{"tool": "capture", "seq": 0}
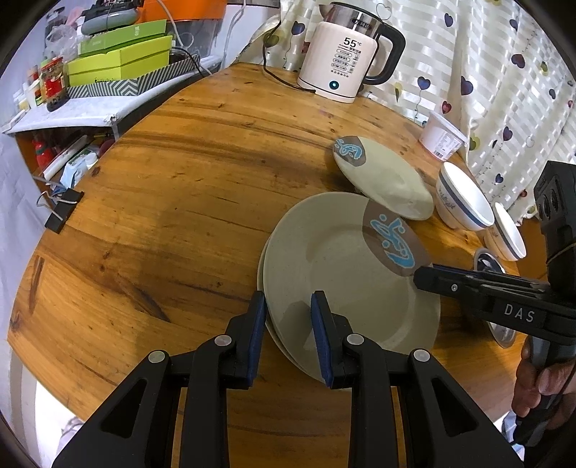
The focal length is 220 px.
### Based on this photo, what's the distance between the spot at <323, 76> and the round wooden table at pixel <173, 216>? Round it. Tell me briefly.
~43 centimeters

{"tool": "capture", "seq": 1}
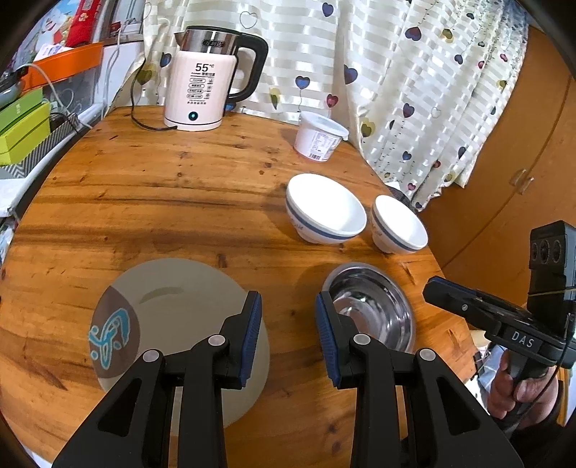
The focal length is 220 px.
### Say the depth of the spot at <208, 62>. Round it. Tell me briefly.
That's 30 centimeters.

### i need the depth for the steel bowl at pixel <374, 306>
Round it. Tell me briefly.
I'd estimate 26 centimeters.

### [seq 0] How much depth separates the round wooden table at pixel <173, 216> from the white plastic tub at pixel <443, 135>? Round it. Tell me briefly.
My estimate is 19 centimeters.

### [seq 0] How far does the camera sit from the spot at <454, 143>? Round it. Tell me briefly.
Estimated at 36 centimeters.

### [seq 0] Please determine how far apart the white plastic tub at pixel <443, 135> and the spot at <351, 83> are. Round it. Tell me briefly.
Roughly 23 centimeters.

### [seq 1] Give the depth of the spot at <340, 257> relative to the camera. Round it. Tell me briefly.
It's 31 centimeters away.

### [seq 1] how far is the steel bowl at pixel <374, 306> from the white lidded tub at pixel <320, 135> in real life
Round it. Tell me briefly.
Somewhere around 35 centimeters.

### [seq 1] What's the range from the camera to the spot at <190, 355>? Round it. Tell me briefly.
Close to 7 centimeters.

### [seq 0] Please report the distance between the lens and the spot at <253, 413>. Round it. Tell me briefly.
It's roughly 10 centimeters from the lens.

